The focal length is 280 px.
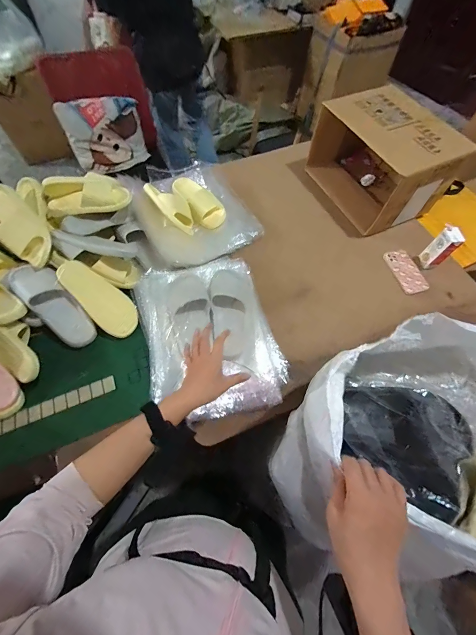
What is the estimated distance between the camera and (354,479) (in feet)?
0.99

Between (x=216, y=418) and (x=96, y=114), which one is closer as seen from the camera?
(x=216, y=418)

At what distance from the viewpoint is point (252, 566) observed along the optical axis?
0.37 m

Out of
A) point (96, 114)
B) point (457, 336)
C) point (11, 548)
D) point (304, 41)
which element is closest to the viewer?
point (11, 548)

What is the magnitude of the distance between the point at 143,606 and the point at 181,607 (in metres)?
0.03

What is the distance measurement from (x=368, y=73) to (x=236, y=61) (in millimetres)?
919

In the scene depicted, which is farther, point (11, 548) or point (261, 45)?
point (261, 45)

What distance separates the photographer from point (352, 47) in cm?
146.3

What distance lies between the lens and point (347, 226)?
3.403 ft

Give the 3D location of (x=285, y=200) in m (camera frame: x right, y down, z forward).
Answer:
(0.181, -0.440, 1.047)

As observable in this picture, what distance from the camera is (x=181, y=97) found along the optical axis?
1.44 m

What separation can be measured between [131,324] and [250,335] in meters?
0.33

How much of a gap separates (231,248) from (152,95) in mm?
998

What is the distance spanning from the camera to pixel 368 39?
1.45 meters

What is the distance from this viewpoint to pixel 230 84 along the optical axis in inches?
79.91

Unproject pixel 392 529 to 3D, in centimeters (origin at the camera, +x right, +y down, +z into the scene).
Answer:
(15.3, 21.0, 27.5)

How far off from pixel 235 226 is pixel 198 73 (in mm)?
1044

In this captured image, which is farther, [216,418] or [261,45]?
[261,45]

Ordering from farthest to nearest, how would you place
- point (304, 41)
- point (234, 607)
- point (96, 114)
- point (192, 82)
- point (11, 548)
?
1. point (304, 41)
2. point (192, 82)
3. point (96, 114)
4. point (11, 548)
5. point (234, 607)

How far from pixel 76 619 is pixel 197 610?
86 millimetres

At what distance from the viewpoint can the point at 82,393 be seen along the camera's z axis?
2.270 feet

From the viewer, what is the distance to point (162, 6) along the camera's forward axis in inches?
44.98

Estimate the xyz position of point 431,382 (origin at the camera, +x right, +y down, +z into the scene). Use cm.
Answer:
(36.7, 12.4, 52.7)
